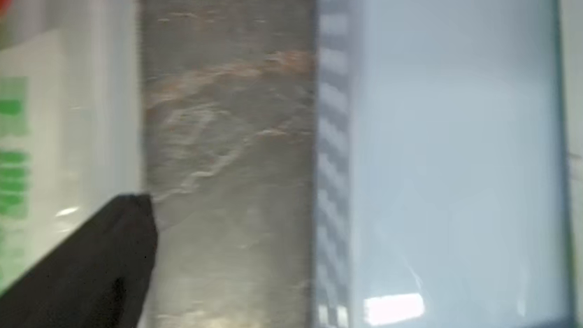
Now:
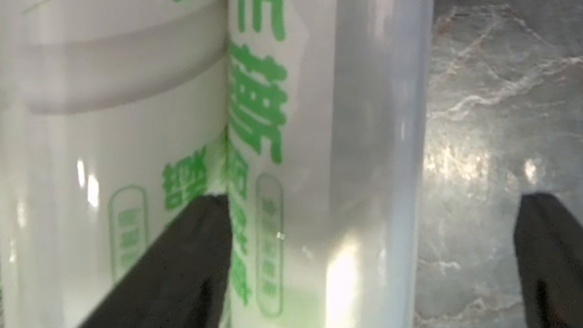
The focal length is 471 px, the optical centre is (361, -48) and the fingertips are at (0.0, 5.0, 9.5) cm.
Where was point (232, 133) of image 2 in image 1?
out of view
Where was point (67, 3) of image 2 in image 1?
out of view
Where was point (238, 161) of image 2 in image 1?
out of view
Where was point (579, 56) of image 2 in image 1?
[268, 128]
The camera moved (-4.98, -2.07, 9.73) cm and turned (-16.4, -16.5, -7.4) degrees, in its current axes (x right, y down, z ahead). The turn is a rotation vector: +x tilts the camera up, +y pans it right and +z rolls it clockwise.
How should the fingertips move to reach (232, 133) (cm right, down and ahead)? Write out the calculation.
Same point in image 1: out of view, so can't triangulate
Depth by eye ≈ 10.5 cm
Right of the camera ≈ -2.9 cm
Down from the camera ≈ 3.8 cm
Offset = (right, down, depth) − fingertips = (-2.9, 3.8, 10.5) − (0.0, 5.0, 9.5) = (-2.9, -1.2, 1.0) cm
If I closed now, would that point be between the fingertips? maybe
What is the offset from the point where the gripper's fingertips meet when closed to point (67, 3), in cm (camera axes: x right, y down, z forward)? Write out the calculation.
Same point in image 1: out of view, so can't triangulate
Depth by eye ≈ 8.7 cm
Right of the camera = (x − centre x) × depth ÷ focal length = (67 − 361) × 8.7 ÷ 471 = -5.4 cm
Down from the camera = (y − centre y) × depth ÷ focal length = (3 − (-48)) × 8.7 ÷ 471 = 0.9 cm
Offset = (right, down, depth) − fingertips = (-5.4, 0.9, 8.7) − (0.0, 5.0, 9.5) = (-5.4, -4.1, -0.8) cm
If I closed now, would that point be between the fingertips? no
